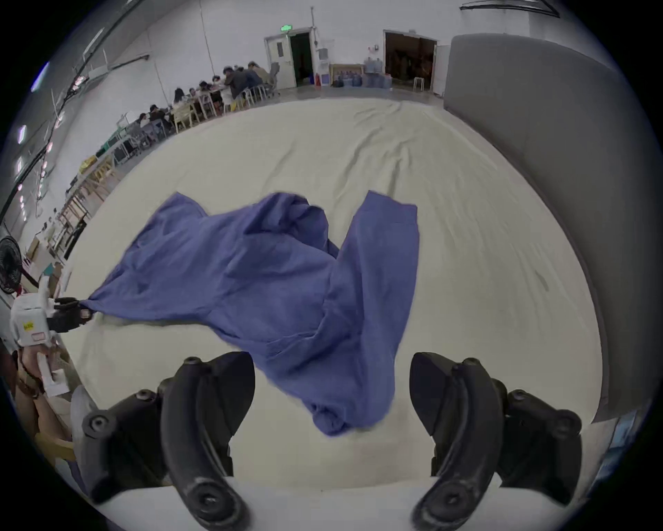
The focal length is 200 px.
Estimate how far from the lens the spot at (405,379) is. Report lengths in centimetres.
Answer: 16.5 cm.
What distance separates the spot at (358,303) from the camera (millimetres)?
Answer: 208 mm.
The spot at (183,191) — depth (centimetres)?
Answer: 37.8 cm.
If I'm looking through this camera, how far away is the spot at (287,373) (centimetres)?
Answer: 17.4 cm.
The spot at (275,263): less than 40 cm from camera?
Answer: Yes.
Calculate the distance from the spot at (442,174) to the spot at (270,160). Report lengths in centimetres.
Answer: 38.5 cm.
